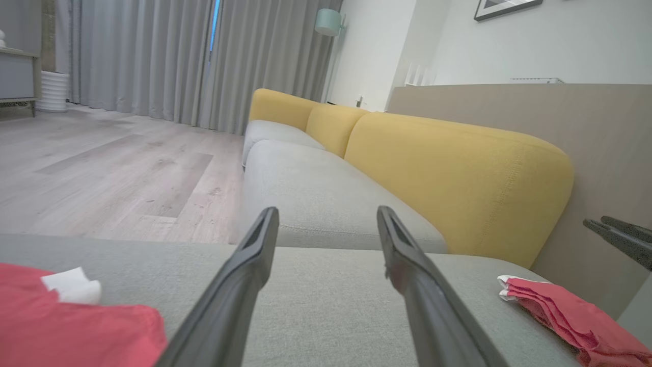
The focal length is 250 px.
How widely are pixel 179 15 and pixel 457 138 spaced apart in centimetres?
338.0

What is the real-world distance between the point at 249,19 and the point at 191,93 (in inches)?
45.06

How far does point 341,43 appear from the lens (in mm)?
2975

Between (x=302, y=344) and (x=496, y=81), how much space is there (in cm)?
161.7

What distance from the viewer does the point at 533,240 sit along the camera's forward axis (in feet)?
2.41

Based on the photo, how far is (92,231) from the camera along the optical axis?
0.85 metres

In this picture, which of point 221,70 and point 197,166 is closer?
point 197,166

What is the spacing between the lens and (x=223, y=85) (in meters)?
3.11

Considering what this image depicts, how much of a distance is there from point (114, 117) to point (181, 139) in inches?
34.47

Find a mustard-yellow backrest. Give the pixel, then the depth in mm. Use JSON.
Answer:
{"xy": [448, 174], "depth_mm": 823}

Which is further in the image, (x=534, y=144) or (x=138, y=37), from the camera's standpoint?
(x=138, y=37)

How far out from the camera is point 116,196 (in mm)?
1103

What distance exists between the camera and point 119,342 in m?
0.16

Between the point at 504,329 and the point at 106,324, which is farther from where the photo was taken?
the point at 504,329

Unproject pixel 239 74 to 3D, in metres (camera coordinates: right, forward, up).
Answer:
(-1.101, 3.114, 1.523)

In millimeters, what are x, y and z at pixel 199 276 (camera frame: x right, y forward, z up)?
(-146, 285, -94)

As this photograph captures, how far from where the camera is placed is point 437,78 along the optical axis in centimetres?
174.7

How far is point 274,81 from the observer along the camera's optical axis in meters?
3.26
